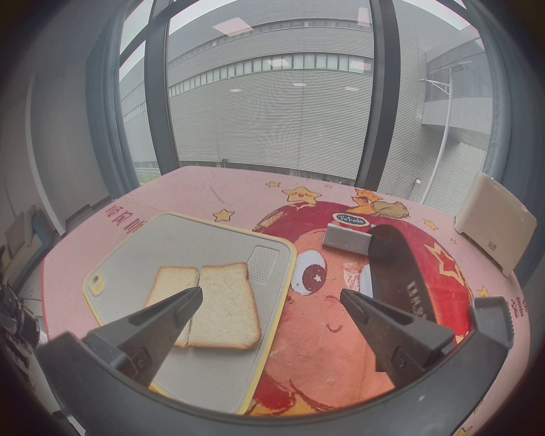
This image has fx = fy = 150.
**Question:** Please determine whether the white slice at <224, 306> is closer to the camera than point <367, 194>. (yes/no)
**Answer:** Yes

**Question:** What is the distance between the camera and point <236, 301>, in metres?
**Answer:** The camera is 0.115 m from point <236, 301>.

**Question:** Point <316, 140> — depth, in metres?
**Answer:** I'd estimate 0.707 m.

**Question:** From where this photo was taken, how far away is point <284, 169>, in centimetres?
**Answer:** 87.0 cm from the camera.

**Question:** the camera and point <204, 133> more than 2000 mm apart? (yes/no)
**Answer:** No

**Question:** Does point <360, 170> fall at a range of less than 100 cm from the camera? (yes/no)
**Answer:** Yes

